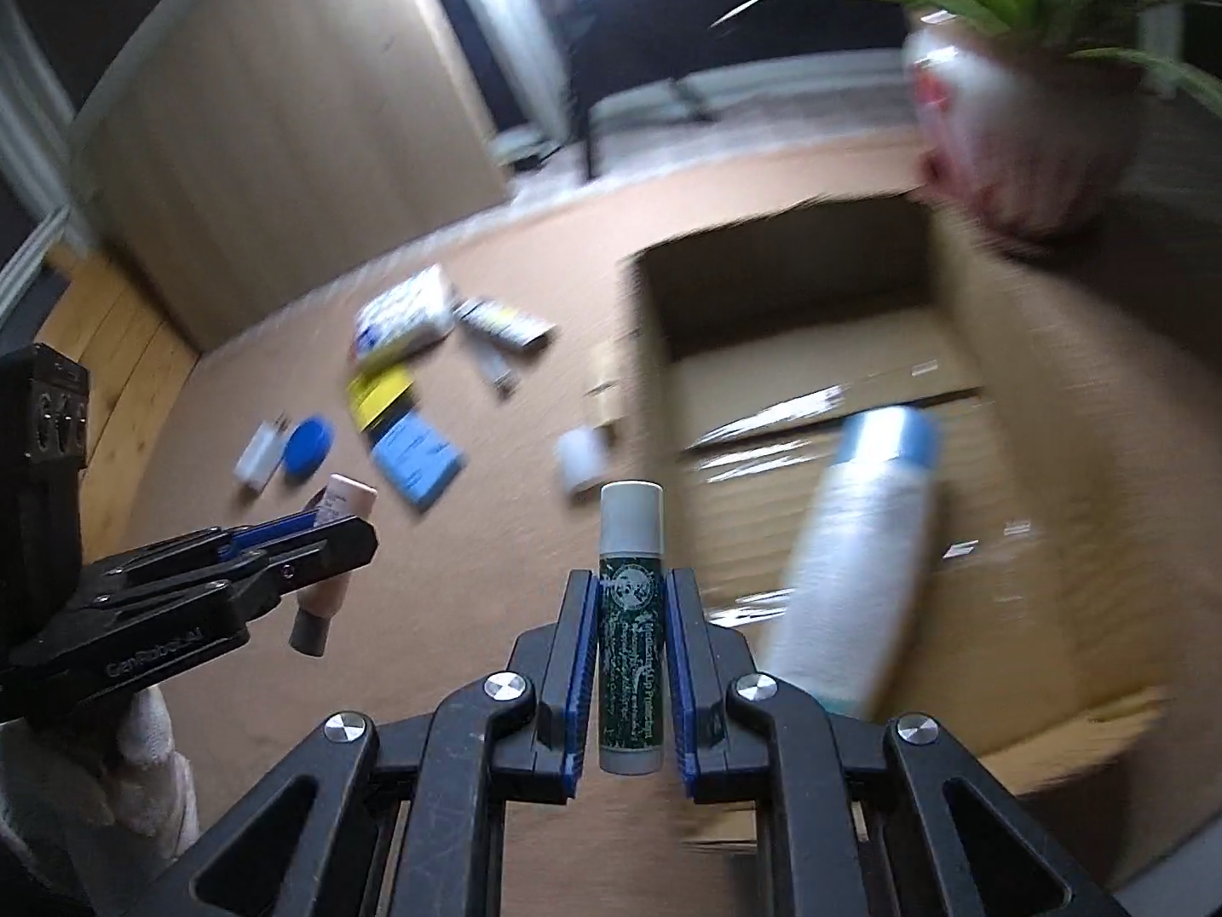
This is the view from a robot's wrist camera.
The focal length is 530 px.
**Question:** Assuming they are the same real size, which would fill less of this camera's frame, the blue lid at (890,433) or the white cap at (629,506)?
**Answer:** the blue lid

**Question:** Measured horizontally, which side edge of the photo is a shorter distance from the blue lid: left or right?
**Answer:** right

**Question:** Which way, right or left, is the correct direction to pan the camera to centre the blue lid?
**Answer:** right

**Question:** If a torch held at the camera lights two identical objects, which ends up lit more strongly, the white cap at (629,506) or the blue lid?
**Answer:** the white cap

